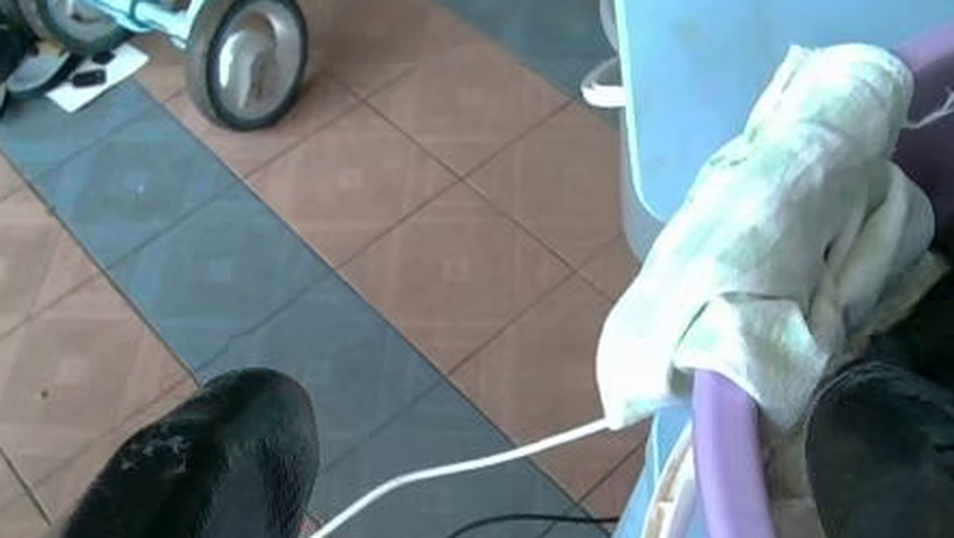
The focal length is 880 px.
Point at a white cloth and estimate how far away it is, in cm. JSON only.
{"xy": [799, 234], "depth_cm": 24.1}
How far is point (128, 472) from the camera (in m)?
0.071
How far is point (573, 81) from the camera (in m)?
1.114
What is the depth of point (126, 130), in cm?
111.3
